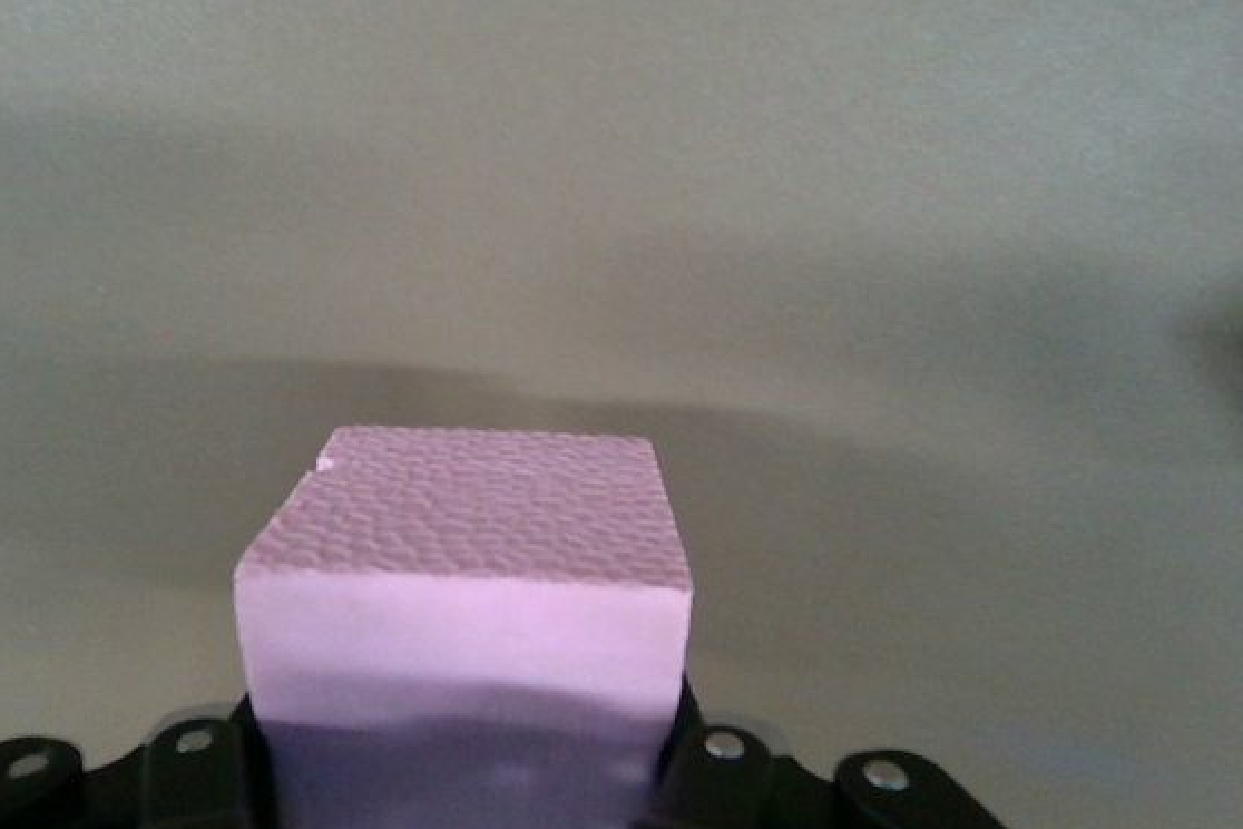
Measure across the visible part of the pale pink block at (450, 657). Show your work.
True size: about 5.8 cm
Edges: (243, 657), (682, 657)
Size in the image = 682 - 243 = 439 px
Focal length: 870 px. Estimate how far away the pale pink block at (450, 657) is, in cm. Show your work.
Distance = focal length * true size / size in the image = 870 * 5.8 / 439 = 11.5 cm
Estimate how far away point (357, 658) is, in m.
0.112
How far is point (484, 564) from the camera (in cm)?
11.3
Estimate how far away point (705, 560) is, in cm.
24.4
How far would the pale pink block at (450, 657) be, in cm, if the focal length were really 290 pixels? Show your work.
Distance = focal length * true size / size in the image = 290 * 5.8 / 439 = 3.8 cm
